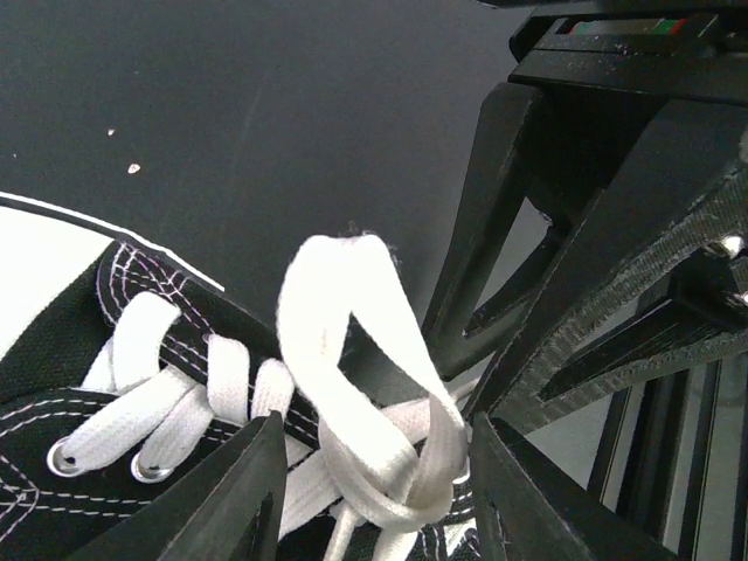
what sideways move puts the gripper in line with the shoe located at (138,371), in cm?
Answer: 5.5 cm to the left
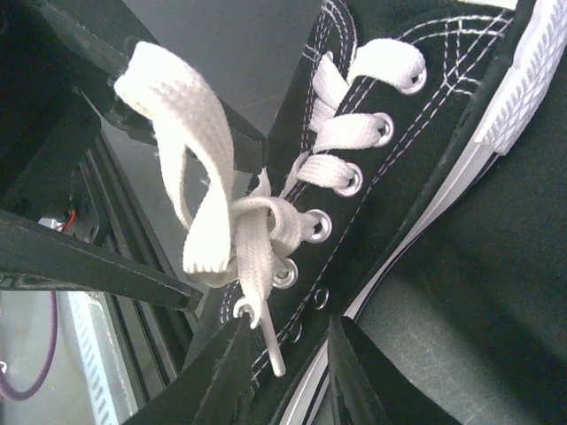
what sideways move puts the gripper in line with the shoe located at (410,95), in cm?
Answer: 3.3 cm to the right
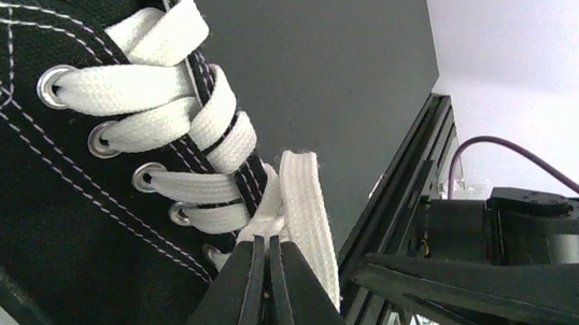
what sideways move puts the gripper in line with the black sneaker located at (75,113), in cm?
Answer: 4.1 cm to the left
